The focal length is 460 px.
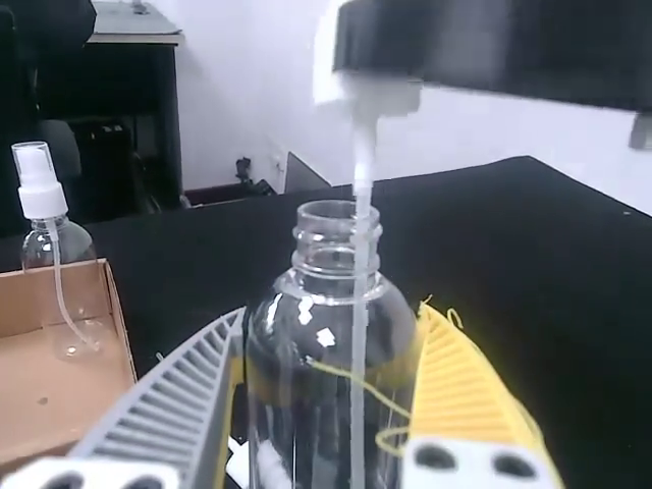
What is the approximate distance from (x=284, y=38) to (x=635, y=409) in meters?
1.33

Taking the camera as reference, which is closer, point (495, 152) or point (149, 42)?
point (495, 152)

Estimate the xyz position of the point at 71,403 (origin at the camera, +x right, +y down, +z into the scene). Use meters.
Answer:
(-0.161, 0.111, 0.309)

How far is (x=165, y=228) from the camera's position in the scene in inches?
19.84

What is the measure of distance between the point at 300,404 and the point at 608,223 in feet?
2.10

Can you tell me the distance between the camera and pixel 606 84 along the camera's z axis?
12.1 centimetres

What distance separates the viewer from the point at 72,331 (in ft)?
1.10

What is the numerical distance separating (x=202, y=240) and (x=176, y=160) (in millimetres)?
1207

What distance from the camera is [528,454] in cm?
7.5

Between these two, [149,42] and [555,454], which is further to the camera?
[149,42]

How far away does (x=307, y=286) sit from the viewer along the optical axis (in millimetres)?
112

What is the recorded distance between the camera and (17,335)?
1.153ft

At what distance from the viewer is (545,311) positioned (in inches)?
17.52

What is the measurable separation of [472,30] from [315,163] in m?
1.35

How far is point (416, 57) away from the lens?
0.12 meters

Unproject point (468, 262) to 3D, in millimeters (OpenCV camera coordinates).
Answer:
(168, 28, 506)

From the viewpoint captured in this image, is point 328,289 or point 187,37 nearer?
point 328,289
